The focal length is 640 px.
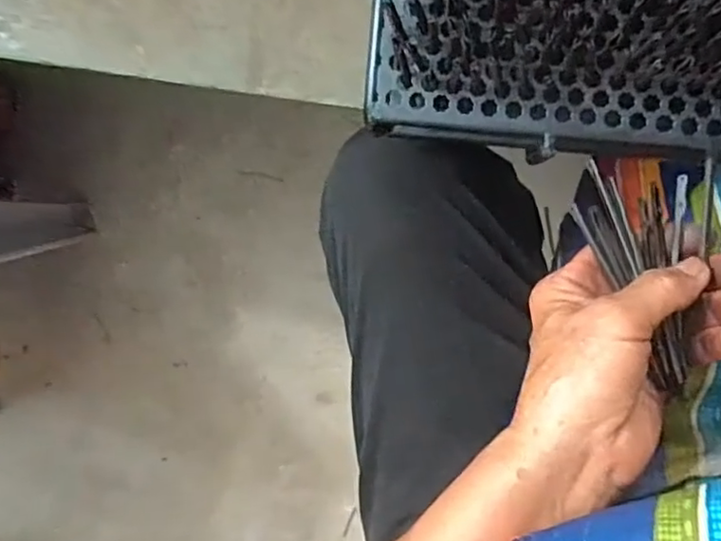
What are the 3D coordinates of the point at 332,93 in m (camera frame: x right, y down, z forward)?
(-0.016, -0.109, 0.395)

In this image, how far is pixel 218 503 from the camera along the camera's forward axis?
112.7 centimetres

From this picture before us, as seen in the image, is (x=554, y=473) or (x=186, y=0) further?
(x=186, y=0)

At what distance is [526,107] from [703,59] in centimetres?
8.4

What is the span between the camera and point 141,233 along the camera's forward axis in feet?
3.330

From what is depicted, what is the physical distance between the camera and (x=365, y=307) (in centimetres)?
39.2

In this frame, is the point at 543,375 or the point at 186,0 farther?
the point at 186,0

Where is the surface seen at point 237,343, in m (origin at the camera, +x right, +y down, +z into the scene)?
(-0.193, 0.117, 1.044)

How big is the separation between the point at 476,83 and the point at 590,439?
0.564 ft

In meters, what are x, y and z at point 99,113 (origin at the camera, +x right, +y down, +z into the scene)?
(-0.374, -0.228, 0.961)

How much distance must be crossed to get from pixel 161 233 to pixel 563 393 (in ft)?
2.793

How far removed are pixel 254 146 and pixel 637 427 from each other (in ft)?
2.535

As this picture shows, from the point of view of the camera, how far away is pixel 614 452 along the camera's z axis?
0.254 metres

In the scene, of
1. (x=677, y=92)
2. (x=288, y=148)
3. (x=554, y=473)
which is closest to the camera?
(x=554, y=473)

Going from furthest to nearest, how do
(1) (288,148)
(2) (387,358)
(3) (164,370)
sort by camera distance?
1. (3) (164,370)
2. (1) (288,148)
3. (2) (387,358)

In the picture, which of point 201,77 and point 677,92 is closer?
point 677,92

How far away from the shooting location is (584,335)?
0.849 ft

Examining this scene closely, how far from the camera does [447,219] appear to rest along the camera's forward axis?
0.383 m

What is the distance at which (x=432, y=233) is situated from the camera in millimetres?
381

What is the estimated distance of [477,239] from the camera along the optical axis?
0.390 m

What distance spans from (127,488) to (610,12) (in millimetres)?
1099

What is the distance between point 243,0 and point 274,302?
26.15 inches

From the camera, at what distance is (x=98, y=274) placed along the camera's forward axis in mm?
1028
